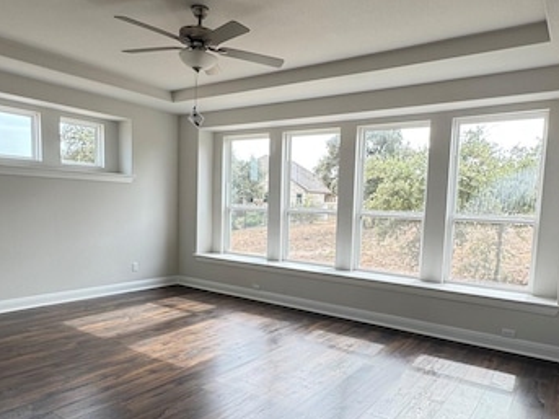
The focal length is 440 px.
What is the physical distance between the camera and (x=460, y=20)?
3341 mm

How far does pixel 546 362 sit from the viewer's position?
3.62m

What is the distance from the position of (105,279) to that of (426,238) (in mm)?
4209

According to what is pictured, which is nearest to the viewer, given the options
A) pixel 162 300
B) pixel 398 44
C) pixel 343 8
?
pixel 343 8

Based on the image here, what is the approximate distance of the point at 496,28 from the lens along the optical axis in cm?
346

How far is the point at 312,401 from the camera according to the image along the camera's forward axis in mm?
2846

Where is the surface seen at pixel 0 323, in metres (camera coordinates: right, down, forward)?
(-2.85, 1.20, 4.52)

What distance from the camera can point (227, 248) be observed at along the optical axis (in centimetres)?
673

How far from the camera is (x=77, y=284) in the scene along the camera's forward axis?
18.5ft

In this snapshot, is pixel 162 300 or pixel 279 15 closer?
pixel 279 15

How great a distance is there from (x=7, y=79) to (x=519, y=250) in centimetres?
551

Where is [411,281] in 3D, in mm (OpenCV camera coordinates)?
(1475, 815, 4712)

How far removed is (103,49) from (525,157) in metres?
4.20

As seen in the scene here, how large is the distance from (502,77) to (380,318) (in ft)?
8.87

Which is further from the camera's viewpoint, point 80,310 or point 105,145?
point 105,145

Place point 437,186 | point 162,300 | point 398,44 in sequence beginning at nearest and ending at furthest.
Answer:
point 398,44 < point 437,186 < point 162,300

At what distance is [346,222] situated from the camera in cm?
532

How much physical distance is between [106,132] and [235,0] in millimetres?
3590

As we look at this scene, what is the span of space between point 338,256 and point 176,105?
9.84 feet

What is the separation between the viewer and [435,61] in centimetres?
382

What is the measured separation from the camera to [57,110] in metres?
5.53

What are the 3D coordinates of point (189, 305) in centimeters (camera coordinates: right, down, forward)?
(-112, 124, 547)

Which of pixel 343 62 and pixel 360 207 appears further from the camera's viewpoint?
pixel 360 207
